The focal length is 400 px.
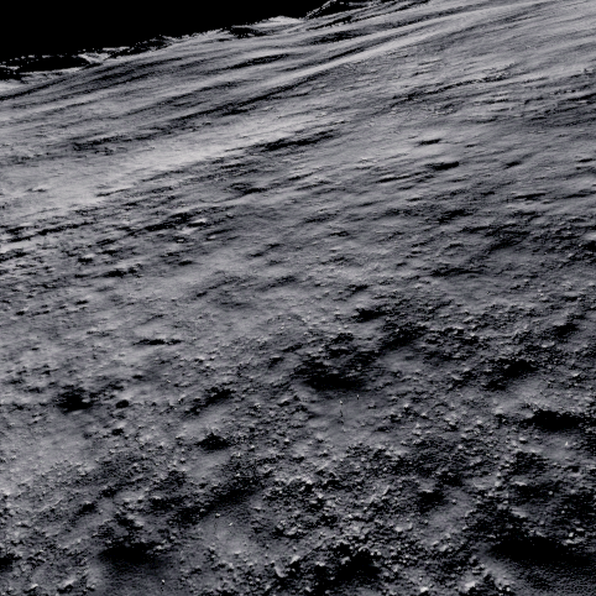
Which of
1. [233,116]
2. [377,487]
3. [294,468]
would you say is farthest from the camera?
[233,116]

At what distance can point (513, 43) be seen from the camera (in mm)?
26438

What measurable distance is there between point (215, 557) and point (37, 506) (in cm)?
376

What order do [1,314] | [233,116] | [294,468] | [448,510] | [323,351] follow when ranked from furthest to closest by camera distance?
[233,116], [1,314], [323,351], [294,468], [448,510]

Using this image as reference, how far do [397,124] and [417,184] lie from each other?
8.06m

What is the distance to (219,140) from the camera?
1146 inches

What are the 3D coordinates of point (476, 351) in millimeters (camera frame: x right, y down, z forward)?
(3457, 1018, 7452)

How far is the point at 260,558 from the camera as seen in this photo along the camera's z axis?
19.9 feet

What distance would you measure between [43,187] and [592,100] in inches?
1295

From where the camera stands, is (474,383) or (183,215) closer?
(474,383)

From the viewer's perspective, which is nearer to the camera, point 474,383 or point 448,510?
point 448,510

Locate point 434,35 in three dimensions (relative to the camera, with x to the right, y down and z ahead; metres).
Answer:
(14.77, -28.45, 39.42)

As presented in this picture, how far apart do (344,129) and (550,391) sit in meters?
19.4

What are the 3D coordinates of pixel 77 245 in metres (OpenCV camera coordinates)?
(-9.55, -2.39, 18.08)

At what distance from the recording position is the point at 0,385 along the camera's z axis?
11.1 m

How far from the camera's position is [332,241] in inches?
480

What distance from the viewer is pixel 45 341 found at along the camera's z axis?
1219cm

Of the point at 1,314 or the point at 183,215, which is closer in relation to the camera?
the point at 1,314

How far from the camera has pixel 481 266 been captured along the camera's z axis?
9248 millimetres

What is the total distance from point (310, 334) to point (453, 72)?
80.7 feet

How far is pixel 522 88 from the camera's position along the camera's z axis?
1796cm

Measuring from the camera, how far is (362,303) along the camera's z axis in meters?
9.48

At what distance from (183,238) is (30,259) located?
7626 mm
